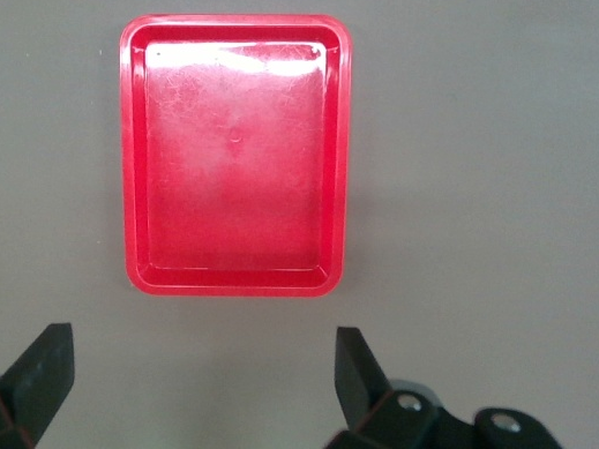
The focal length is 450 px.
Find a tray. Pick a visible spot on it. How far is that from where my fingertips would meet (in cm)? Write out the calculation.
Where the fingertips would meet: at (208, 336), depth ~ 16.4 cm
Tray: at (133, 148), depth ~ 52.5 cm
Ahead = object depth - fingertip depth = 52.5 - 16.4 = 36.1 cm
Right of the fingertips ~ -11.3 cm
Down from the fingertips ~ -9.0 cm
Distance = sqrt(ahead**2 + right**2 + down**2) = sqrt(36.1**2 + (-11.3)**2 + (-9.0)**2) = 38.9 cm
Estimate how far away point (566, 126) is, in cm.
54.2
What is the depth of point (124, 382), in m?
0.600
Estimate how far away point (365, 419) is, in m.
0.106
